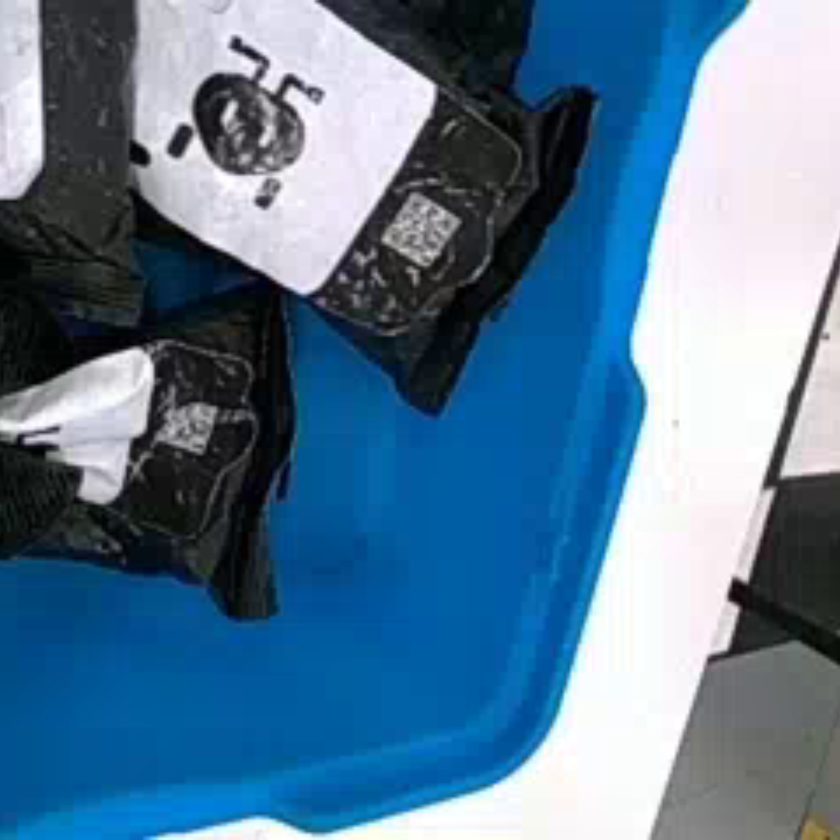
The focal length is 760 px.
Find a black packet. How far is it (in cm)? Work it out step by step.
Pixel: (246, 183)
Opposite edges: (142, 38), (526, 263)
Apparent size = √((526 − 142)² + (263 − 38)²) = 445 px
Physical size ≈ 10.1 cm
Depth = focal length × physical size ÷ apparent size = 760 × 10.1 ÷ 445 = 17.2 cm
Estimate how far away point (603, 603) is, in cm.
32.2
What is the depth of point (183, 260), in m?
0.209
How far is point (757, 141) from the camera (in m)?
0.280
